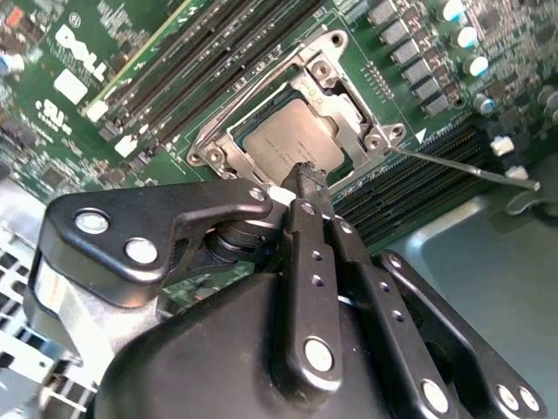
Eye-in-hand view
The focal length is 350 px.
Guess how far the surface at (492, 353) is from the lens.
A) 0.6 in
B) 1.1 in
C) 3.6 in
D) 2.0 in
C) 3.6 in
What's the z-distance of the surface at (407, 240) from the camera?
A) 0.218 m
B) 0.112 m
A) 0.218 m
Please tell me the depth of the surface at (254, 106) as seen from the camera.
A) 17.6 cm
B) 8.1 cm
A) 17.6 cm
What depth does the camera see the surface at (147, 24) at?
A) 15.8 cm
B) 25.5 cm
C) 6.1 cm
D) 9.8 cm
A) 15.8 cm
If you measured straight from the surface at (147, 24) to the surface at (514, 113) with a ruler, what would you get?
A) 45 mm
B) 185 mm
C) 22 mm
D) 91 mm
B) 185 mm
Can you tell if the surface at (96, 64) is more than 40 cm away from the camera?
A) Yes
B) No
B) No
